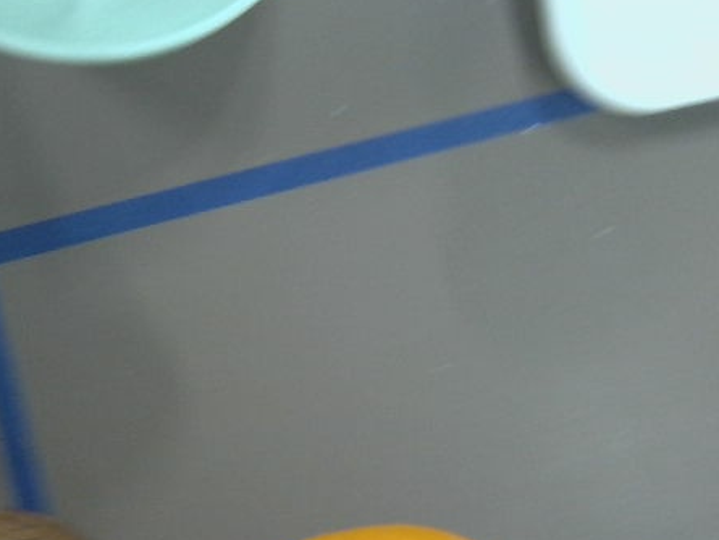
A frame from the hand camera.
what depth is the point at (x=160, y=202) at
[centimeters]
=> Its depth is about 23.6cm.
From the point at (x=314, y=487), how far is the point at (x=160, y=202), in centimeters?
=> Straight line: 10.6cm.
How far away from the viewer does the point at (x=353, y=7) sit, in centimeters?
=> Roughly 24.3cm from the viewpoint.
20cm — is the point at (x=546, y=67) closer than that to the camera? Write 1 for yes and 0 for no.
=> 0
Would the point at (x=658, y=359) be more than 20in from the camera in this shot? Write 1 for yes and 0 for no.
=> 0
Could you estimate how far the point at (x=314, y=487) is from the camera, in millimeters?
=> Close to 249mm.
